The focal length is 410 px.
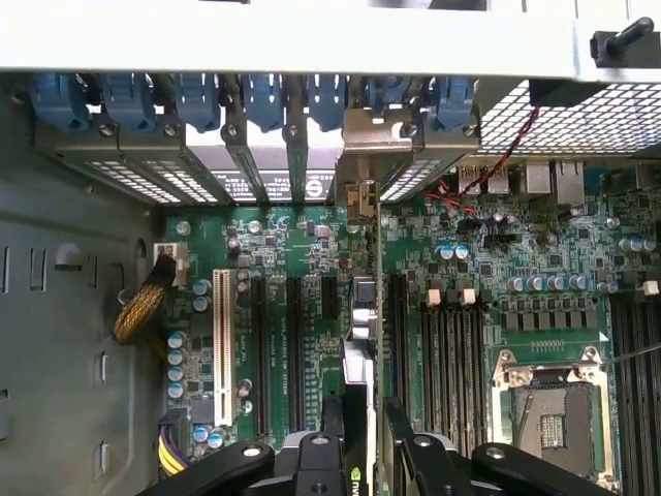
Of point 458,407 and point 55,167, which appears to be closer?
point 55,167

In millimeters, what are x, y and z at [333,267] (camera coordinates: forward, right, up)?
(246, 2, -9)

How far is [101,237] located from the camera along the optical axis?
177 mm

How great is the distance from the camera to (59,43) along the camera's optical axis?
91mm

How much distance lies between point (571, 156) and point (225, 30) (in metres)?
0.203

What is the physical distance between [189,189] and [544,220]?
0.214m

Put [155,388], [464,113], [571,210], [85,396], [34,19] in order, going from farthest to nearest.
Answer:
[571,210] → [155,388] → [85,396] → [464,113] → [34,19]

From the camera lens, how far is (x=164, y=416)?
22.2cm

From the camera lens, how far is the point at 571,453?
0.811 feet

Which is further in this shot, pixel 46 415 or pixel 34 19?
pixel 46 415

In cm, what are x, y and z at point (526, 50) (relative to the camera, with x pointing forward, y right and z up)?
(10.0, 4.9, 5.1)

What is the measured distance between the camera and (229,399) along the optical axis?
22.5cm

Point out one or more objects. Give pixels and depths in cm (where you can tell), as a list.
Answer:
- gpu (362, 342)
- CPU socket (553, 408): 24.8 cm
- green motherboard (300, 238): 24.6 cm

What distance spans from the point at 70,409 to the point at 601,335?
289mm

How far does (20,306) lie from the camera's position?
125mm

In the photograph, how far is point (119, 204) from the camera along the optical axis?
19.4cm

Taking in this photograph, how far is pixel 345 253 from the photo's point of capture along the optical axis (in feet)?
0.811

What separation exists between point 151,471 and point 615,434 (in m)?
0.279
